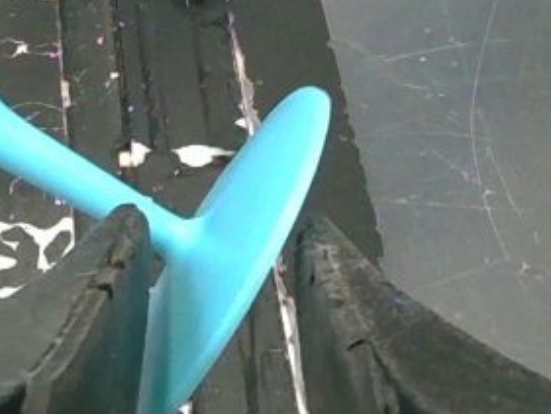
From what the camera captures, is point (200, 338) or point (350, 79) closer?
point (200, 338)

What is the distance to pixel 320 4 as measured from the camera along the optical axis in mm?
485

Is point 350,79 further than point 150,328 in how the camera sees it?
Yes

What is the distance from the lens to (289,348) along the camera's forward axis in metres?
0.399

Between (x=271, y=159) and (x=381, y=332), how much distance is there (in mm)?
62

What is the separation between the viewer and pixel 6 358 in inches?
3.21

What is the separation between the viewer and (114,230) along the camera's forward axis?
0.419ft

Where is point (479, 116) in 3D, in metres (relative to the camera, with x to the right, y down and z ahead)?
(0.112, -0.051, 0.473)

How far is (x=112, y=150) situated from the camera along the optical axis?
1.402 feet

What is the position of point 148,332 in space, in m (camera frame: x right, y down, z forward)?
(-0.022, 0.021, 0.144)

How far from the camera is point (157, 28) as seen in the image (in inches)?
18.18

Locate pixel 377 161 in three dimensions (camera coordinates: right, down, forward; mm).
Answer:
(53, -24, 448)

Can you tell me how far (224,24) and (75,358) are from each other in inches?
15.71

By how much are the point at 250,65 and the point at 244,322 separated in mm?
142

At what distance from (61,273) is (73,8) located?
14.92 inches

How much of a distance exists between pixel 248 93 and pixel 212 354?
33.2 cm

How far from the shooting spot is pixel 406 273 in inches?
16.69

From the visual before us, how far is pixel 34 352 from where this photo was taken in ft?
0.274

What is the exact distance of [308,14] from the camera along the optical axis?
0.481m

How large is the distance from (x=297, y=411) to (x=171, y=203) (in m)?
0.115
